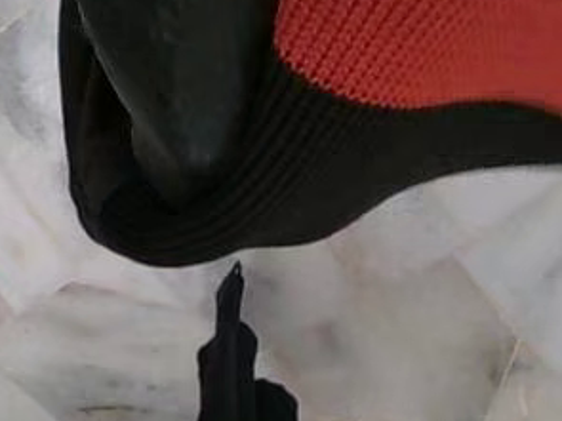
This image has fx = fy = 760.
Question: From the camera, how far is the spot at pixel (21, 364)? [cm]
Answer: 106.5

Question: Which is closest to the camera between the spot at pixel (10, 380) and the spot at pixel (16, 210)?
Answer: spot at pixel (16, 210)

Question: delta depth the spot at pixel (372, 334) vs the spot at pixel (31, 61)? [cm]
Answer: 16.8

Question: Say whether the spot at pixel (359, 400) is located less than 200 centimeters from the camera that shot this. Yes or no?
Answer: Yes.

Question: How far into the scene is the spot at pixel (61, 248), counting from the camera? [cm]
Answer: 96.5

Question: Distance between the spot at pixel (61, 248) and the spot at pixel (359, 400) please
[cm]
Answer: 46.1

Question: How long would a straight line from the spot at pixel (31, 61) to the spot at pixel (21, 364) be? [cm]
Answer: 45.8

